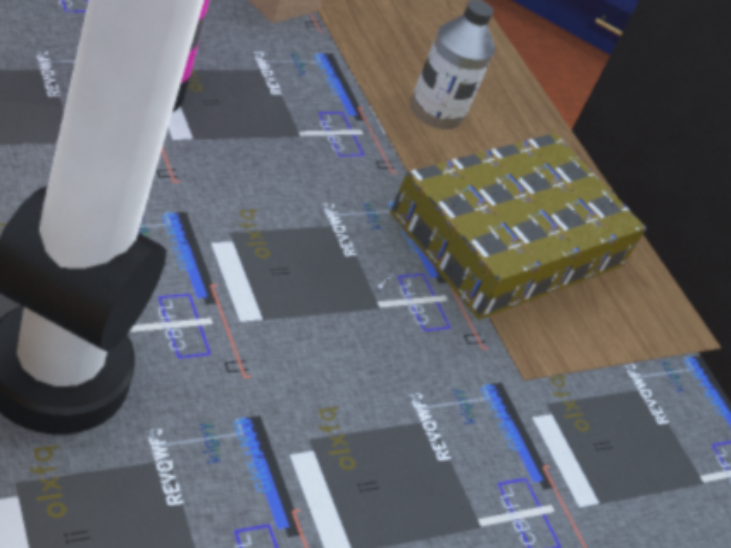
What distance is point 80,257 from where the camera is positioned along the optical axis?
0.922 metres

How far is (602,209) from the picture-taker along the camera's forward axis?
1.340m

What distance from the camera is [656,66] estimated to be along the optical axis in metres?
1.895

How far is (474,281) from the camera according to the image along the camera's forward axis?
4.091 feet

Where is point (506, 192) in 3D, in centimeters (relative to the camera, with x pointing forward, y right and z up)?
(131.2, 14.7, 8.6)

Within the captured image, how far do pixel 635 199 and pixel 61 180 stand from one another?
1253mm

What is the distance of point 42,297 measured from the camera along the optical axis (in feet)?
3.084

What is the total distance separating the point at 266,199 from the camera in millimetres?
1294

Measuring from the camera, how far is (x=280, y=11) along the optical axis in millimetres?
1495

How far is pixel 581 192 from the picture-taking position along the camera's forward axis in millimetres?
1350

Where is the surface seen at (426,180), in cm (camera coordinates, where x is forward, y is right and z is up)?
(128.8, 6.3, 9.7)

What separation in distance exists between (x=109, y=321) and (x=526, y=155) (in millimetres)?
586

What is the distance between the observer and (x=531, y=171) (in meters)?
1.350

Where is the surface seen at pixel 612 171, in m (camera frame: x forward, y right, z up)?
(2.012, 0.398, 0.165)
